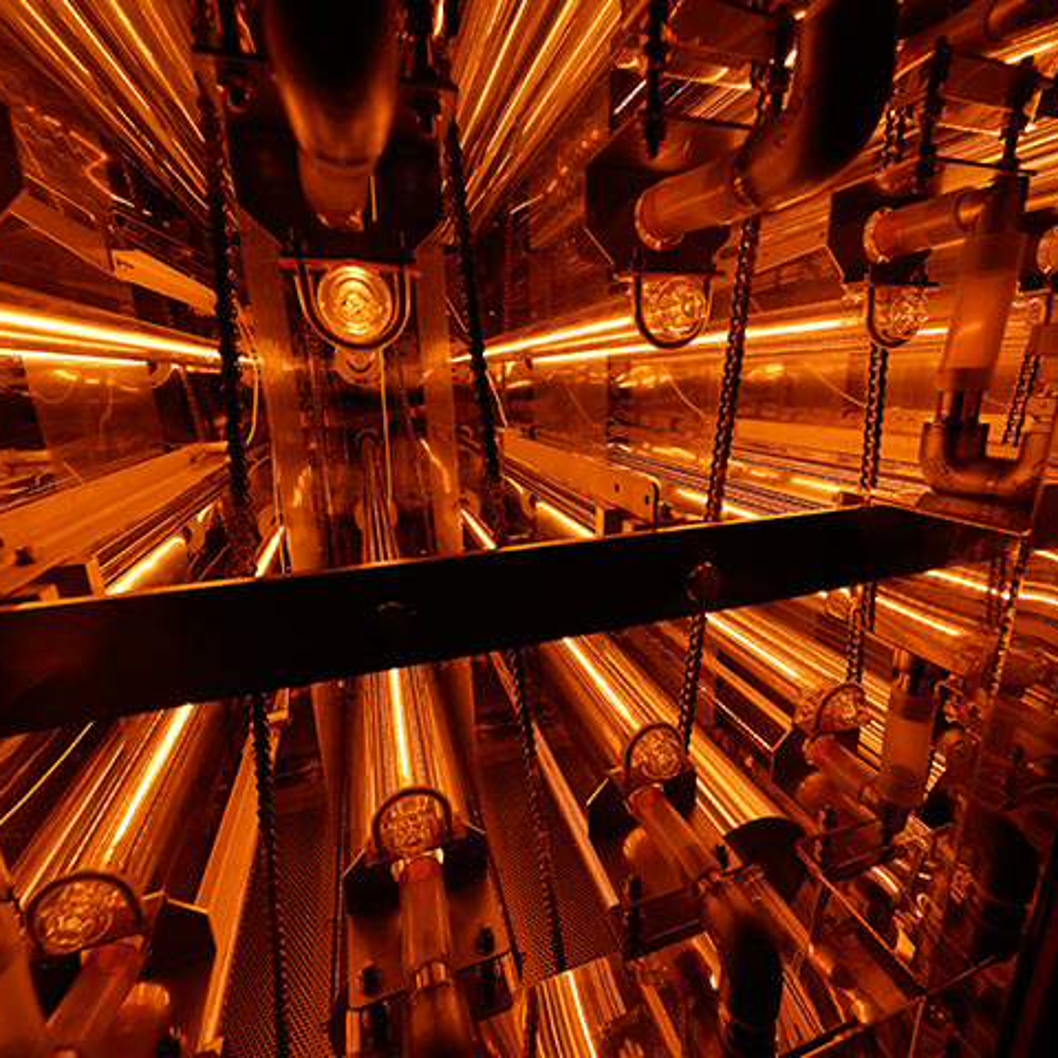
Q1. What's the grasp width for the hanging chain near (241,514)? I need it in cm. A rough figure will do.
A1. 2cm.

